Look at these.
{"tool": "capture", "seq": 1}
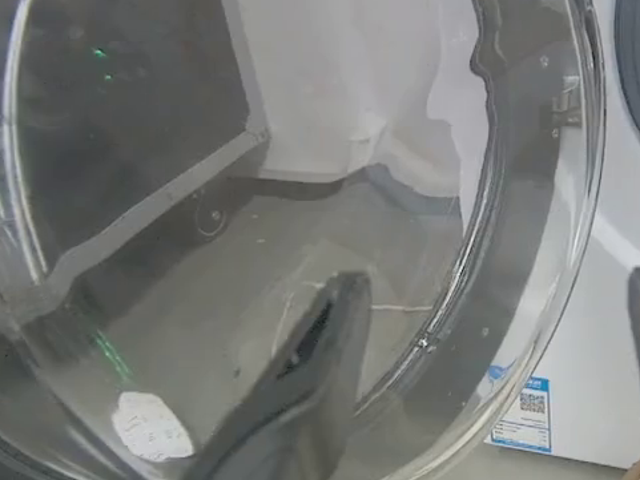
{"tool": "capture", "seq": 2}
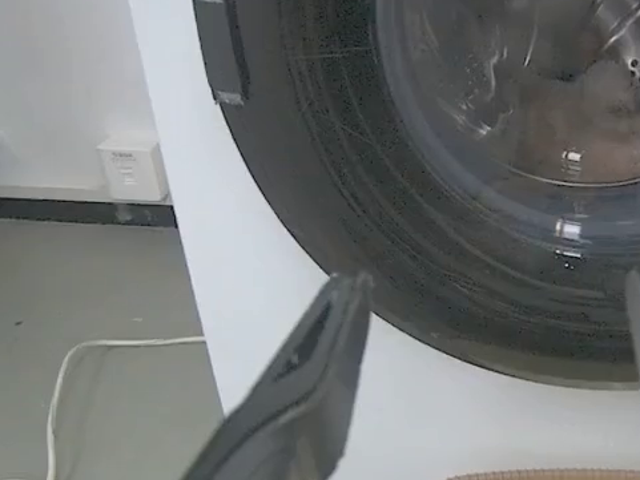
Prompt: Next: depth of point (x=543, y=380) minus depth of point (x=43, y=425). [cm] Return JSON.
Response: {"answer_cm": -40.1}

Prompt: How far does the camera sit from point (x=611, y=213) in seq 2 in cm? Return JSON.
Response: {"answer_cm": 44.2}

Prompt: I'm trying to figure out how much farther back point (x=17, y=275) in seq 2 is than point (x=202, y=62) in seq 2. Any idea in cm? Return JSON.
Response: {"answer_cm": 71.8}

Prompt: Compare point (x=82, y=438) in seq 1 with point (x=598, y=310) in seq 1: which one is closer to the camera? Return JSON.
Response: {"answer": "point (x=82, y=438) in seq 1"}

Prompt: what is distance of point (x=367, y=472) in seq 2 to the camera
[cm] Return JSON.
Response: {"answer_cm": 61.3}

